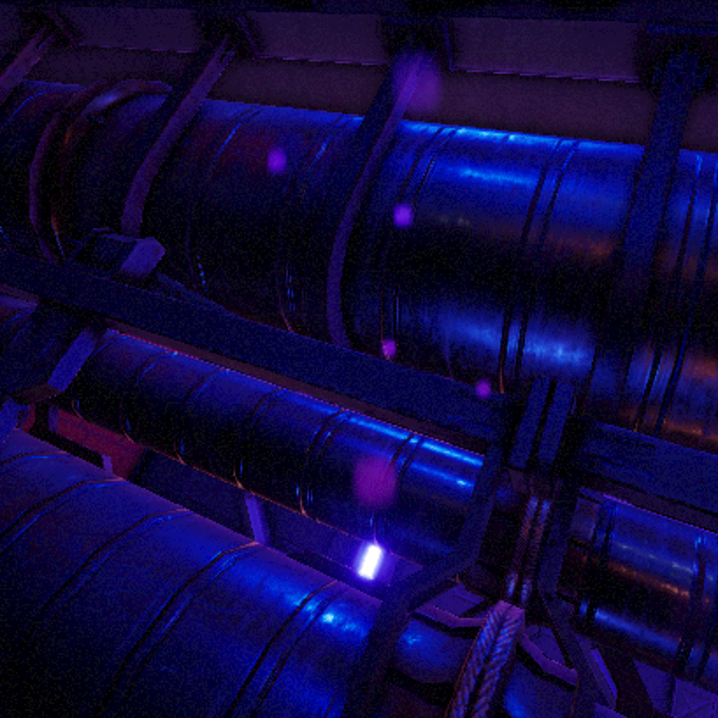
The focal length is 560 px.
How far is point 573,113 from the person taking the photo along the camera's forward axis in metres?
3.38

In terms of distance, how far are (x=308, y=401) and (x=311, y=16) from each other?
8.25 ft

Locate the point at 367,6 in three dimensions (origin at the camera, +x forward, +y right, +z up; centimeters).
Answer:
(330, 6, 224)

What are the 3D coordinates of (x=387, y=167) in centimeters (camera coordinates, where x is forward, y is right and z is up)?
(310, 17, 111)

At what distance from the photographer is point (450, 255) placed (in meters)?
2.86

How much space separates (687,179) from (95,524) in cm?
335

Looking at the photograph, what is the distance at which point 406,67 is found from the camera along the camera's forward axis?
314 cm

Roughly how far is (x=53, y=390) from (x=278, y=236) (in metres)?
1.42

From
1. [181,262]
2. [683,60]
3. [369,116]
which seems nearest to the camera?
[683,60]

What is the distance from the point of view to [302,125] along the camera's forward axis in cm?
352

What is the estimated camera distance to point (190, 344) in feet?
8.88

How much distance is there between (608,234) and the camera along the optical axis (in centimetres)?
255

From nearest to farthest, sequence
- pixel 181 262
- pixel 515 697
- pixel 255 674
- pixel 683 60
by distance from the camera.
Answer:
pixel 515 697 → pixel 255 674 → pixel 683 60 → pixel 181 262

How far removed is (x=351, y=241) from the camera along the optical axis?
3113 millimetres

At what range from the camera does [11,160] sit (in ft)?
14.2

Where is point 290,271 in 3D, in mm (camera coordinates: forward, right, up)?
(3358, -401, 545)

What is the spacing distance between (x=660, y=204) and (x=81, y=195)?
3.76m

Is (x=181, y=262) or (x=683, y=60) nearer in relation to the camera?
(x=683, y=60)

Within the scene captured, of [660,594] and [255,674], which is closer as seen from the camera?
[255,674]

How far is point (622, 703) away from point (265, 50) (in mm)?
4729

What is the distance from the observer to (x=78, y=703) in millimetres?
2453

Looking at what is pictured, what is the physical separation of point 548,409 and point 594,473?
0.26 metres
